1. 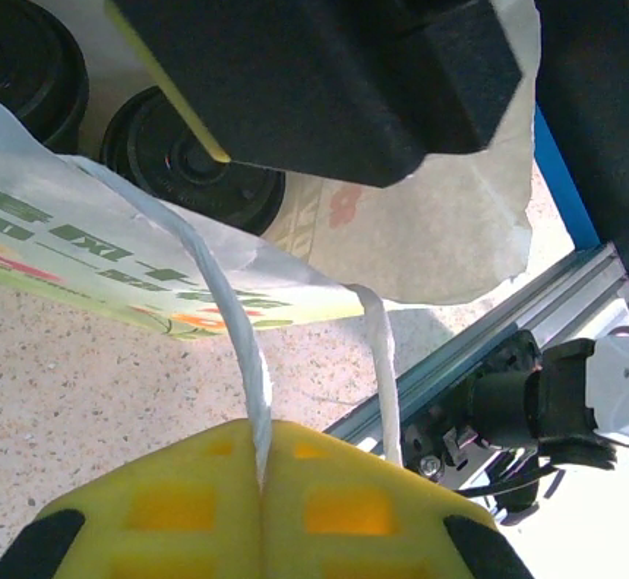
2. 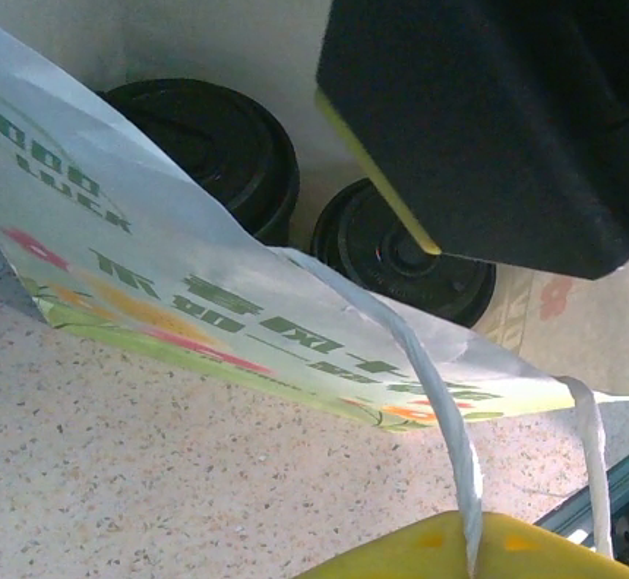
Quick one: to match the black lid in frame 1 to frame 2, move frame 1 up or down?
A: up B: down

B: down

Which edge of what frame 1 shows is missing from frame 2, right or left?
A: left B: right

B: right

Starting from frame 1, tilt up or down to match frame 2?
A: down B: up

B: up

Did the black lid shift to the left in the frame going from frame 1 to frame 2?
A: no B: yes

A: no

